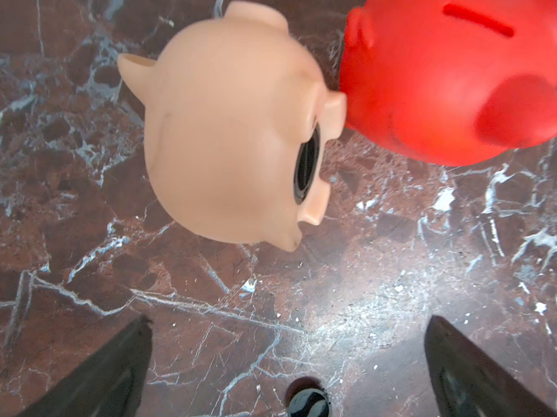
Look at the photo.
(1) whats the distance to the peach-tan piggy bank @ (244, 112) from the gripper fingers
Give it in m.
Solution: About 0.079 meters from the peach-tan piggy bank @ (244, 112).
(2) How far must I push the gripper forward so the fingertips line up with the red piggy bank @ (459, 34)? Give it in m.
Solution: The red piggy bank @ (459, 34) is 0.074 meters ahead.
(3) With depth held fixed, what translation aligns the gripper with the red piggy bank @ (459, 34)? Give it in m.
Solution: 0.077 meters to the right and 0.085 meters up, roughly.
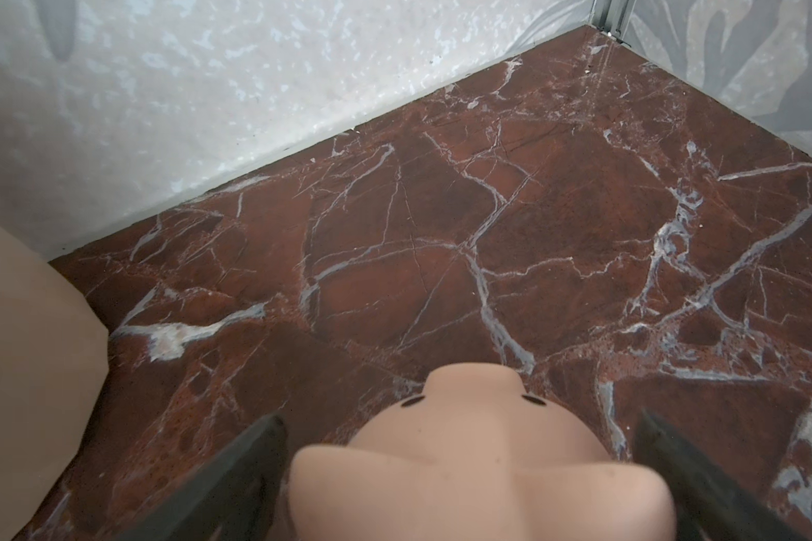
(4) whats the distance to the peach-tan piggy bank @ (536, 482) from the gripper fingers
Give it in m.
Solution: About 0.028 meters from the peach-tan piggy bank @ (536, 482).
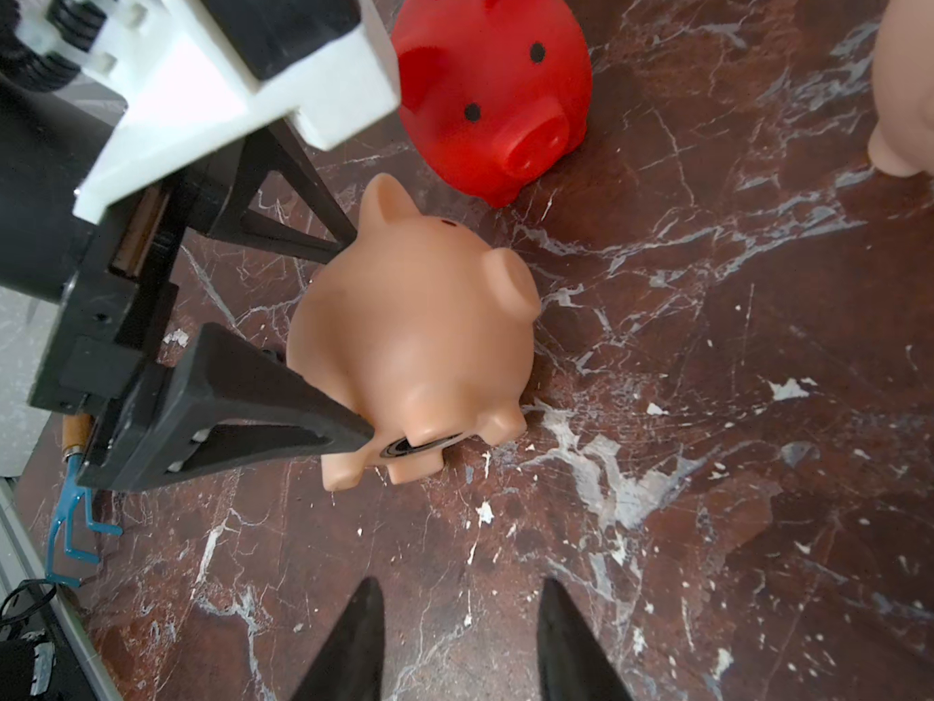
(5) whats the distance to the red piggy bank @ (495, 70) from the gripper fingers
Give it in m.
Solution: About 0.195 meters from the red piggy bank @ (495, 70).
